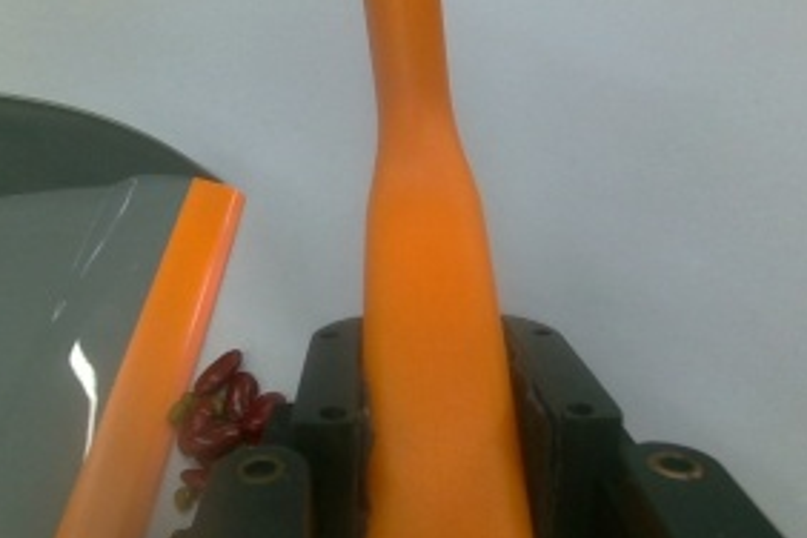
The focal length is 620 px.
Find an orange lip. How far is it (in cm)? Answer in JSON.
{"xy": [150, 376], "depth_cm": 16.1}
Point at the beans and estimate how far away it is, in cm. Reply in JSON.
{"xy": [221, 410], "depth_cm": 15.4}
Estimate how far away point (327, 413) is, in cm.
8.0
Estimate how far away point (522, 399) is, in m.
0.09
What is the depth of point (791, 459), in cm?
15.2
